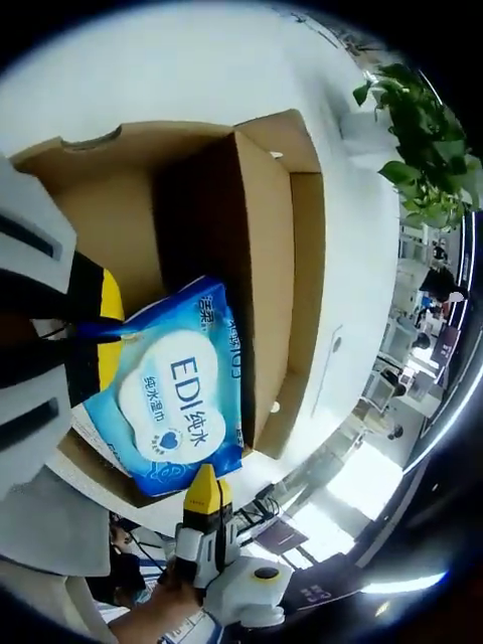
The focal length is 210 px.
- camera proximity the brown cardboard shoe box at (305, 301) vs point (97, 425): Point (97, 425).
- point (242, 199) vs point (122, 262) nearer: Point (242, 199).
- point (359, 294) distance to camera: 44 centimeters.
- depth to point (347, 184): 28 centimeters.
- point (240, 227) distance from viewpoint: 11 centimeters.
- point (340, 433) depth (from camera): 372 centimeters.
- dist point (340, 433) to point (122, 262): 502 centimeters.
